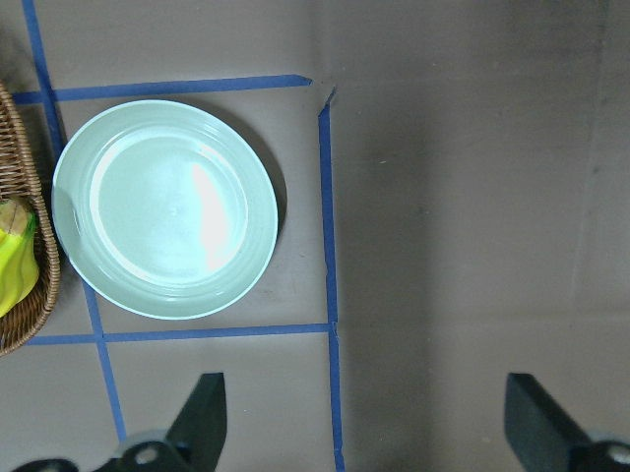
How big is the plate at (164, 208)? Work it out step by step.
Physical size ≈ 19.6 cm
Opposite edges: (53, 209), (277, 209)
Size in the image = 277 - 53 = 224 px
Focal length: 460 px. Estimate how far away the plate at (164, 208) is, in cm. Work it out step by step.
Depth = focal length · physical size / size in the image = 460 · 19.6 / 224 = 40.2 cm
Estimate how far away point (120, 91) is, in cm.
39.0
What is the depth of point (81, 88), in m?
0.389
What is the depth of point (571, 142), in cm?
40.6
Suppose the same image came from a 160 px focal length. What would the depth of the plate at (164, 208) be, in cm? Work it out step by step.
Depth = focal length · physical size / size in the image = 160 · 19.6 / 224 = 14.0 cm
